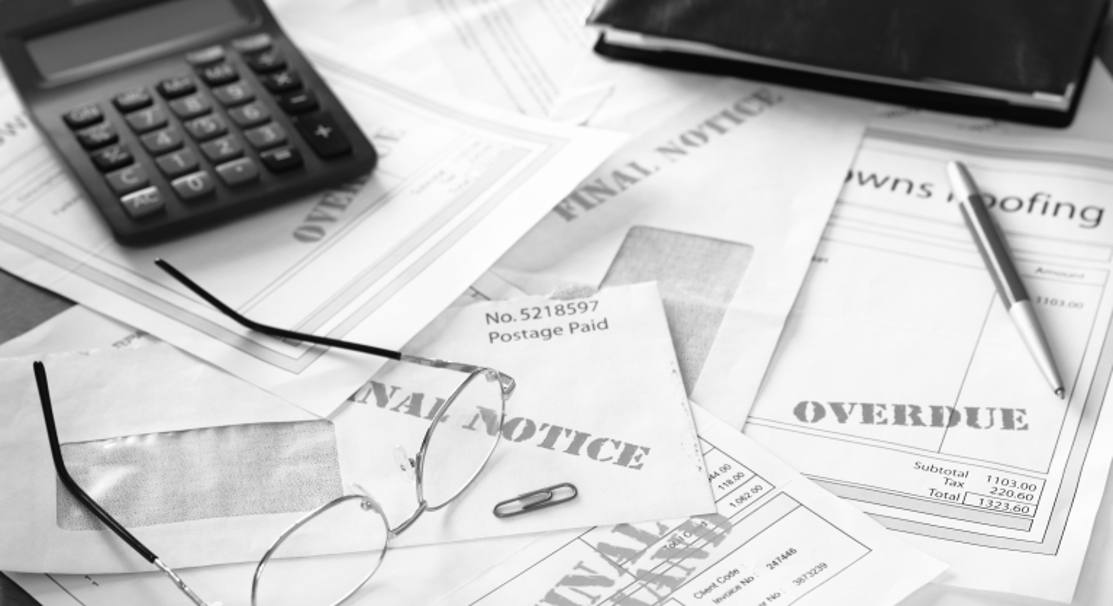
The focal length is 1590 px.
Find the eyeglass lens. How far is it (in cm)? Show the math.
Pixel: (463, 440)
Endpoints: (429, 508), (494, 371)
Apparent size = √((494 − 429)² + (508 − 371)²) = 152 px
Real size ≈ 5.4 cm
Distance from the camera = focal length × real size / apparent size = 1590 × 5.4 / 152 = 56.5 cm
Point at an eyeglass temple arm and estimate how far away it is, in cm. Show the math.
Pixel: (321, 338)
Endpoints: (155, 263), (512, 393)
Apparent size = √((512 − 155)² + (393 − 263)²) = 380 px
Real size ≈ 14.0 cm
Distance from the camera = focal length × real size / apparent size = 1590 × 14.0 / 380 = 58.6 cm
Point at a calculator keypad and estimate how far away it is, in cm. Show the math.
Pixel: (207, 126)
Endpoints: (89, 152), (318, 103)
Apparent size = √((318 − 89)² + (152 − 103)²) = 234 px
Real size ≈ 9.7 cm
Distance from the camera = focal length × real size / apparent size = 1590 × 9.7 / 234 = 65.9 cm
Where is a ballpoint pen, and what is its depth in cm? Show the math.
Pixel: (1002, 271)
Endpoints: (952, 161), (1063, 396)
Apparent size = √((1063 − 952)² + (396 − 161)²) = 260 px
Real size ≈ 10.1 cm
Distance from the camera = focal length × real size / apparent size = 1590 × 10.1 / 260 = 61.8 cm
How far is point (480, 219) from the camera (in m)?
0.65
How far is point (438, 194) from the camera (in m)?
0.66
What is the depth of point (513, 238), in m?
0.64
